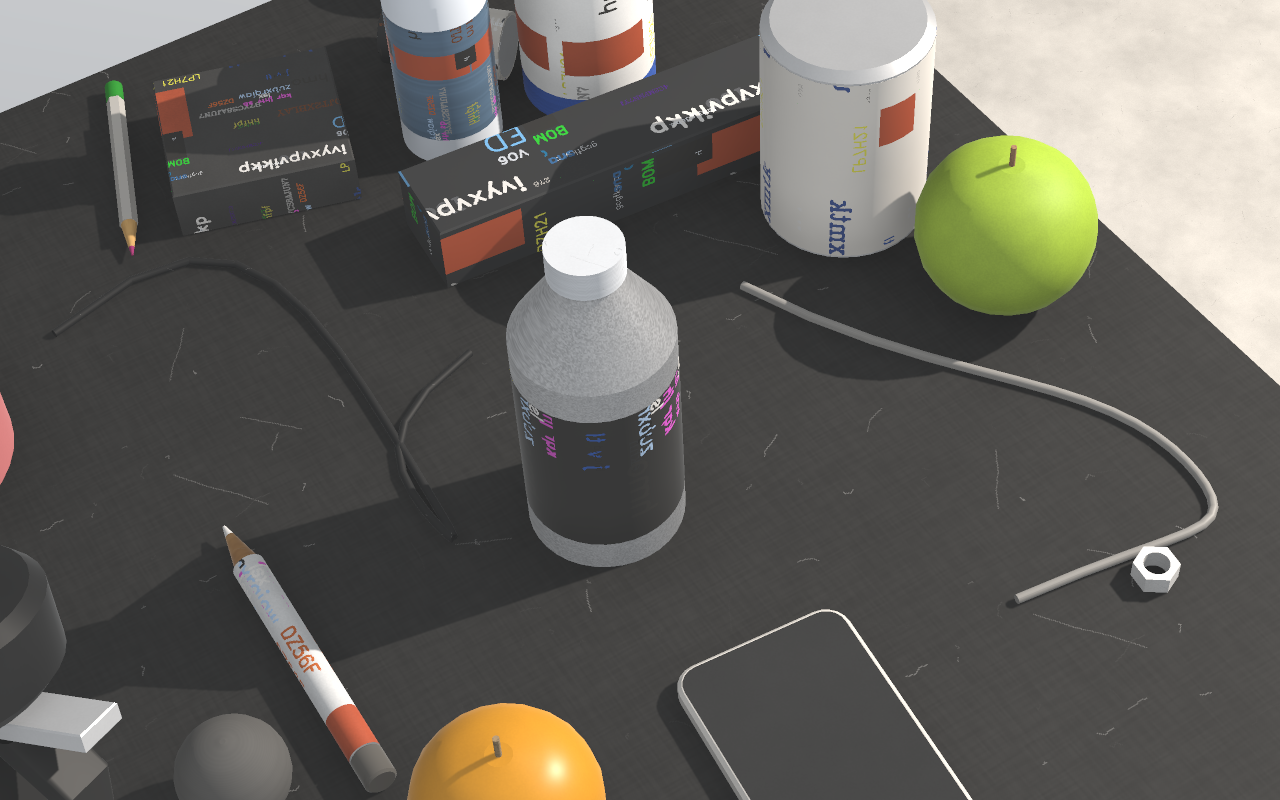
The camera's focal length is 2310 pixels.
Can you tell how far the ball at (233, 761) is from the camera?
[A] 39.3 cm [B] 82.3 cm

[B]

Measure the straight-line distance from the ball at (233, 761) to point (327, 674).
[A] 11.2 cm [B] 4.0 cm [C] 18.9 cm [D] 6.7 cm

[D]

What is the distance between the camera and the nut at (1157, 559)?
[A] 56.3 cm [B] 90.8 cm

[B]

